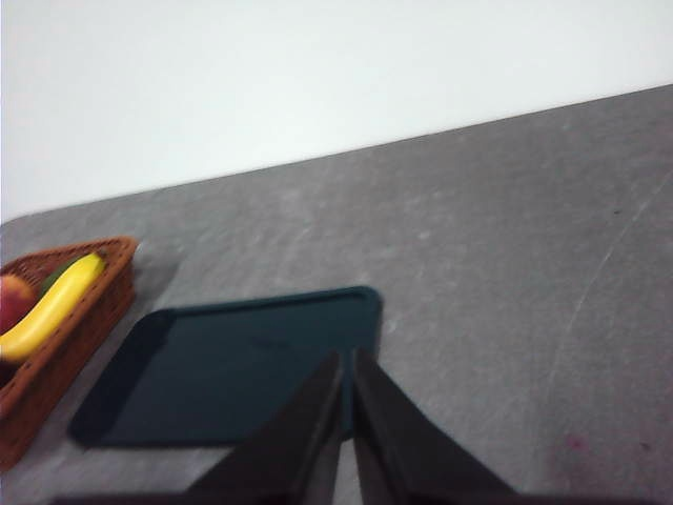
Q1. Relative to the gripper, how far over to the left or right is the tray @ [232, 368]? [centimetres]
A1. left 9.9

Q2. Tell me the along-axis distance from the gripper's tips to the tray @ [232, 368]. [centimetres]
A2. 25.0

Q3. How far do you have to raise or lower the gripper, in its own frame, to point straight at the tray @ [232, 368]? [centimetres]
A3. down 17.7

